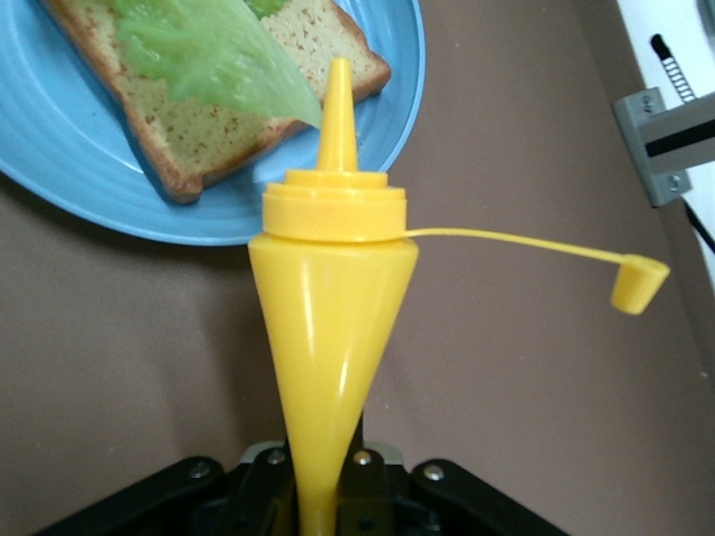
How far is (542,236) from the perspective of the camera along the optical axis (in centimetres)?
26.6

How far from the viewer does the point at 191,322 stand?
0.18m

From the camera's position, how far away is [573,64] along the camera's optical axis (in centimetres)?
29.0

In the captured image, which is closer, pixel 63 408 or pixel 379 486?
pixel 379 486

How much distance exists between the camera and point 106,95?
6.84 inches

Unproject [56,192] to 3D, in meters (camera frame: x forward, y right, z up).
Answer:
(0.147, -0.104, 0.027)

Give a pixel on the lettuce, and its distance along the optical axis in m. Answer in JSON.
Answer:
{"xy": [202, 50], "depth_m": 0.136}

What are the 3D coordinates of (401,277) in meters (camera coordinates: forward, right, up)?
(0.103, 0.010, -0.002)

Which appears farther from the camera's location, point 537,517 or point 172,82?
point 172,82

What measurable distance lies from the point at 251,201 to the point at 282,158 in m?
0.03

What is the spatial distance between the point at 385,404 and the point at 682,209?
276 mm

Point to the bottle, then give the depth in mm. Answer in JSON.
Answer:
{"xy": [330, 303], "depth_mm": 96}

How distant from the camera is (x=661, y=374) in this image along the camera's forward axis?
298 mm

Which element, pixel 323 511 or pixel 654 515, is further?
pixel 654 515

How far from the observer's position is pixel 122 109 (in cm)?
17.6

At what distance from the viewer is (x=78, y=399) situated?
6.49 inches

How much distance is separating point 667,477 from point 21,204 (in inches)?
15.65

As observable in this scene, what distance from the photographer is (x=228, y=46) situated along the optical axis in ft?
0.44

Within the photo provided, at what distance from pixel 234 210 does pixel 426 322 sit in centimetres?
11.2
